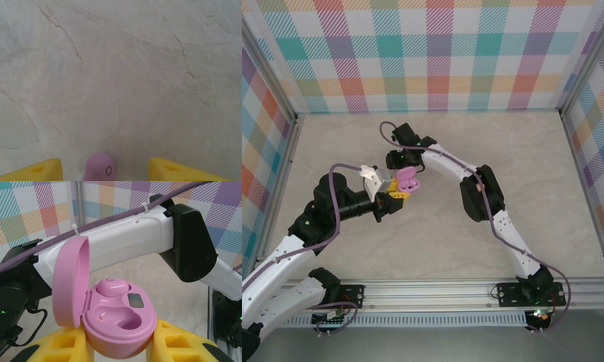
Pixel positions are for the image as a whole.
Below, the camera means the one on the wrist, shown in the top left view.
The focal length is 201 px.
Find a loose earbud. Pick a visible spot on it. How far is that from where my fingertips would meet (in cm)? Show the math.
Where the fingertips would meet: at (104, 168), depth ≈ 9.3 cm
Loose earbud: at (100, 173), depth ≈ 9.9 cm
Forward = object depth − fingertip depth = 9.9 − 9.3 = 0.6 cm
Right of the fingertips ≈ -0.2 cm
Down from the fingertips ≈ 0.5 cm
Straight-line distance = √(forward² + right² + down²) = √(0.6² + (-0.2)² + 0.5²) = 0.8 cm
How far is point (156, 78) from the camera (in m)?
0.105
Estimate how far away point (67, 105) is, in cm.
12.3
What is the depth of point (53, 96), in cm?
12.8
